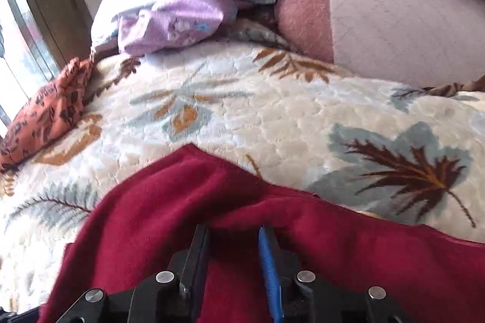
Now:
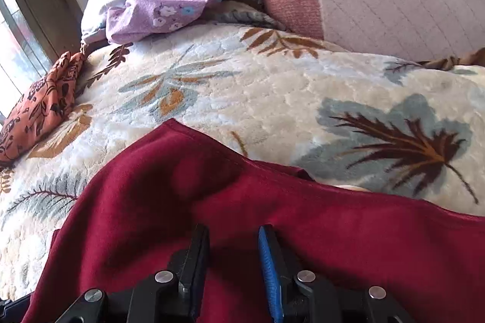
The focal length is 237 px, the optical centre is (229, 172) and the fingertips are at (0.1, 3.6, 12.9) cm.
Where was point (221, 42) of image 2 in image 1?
[235, 61]
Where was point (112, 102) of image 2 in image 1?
[123, 114]
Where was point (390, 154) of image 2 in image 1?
[395, 181]
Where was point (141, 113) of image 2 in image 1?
[153, 129]
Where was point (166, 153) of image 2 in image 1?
[184, 175]
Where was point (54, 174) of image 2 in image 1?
[62, 183]
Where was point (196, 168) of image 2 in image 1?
[212, 190]
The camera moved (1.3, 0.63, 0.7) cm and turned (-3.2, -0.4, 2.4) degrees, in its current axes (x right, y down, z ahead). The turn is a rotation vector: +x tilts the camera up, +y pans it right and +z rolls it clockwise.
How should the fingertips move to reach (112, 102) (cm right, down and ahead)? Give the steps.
In image 1: (123, 114)
Lens distortion: too large to triangulate
Estimated depth ≈ 29.3 cm
Right of the camera ≈ -16.4 cm
Down from the camera ≈ -9.9 cm
From the fingertips = (right, down, depth) - fingertips = (-16.4, -9.9, 29.3) - (0.1, 3.6, 12.9) = (-16.5, -13.5, 16.4) cm
Is that point where the fingertips would close? no
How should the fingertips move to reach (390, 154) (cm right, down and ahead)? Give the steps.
In image 1: (395, 181)
Lens distortion: too large to triangulate
Estimated depth ≈ 14.4 cm
Right of the camera ≈ 11.8 cm
Down from the camera ≈ -1.4 cm
From the fingertips = (right, down, depth) - fingertips = (11.8, -1.4, 14.4) - (0.1, 3.6, 12.9) = (11.7, -5.0, 1.5) cm
Is that point where the fingertips would close? no
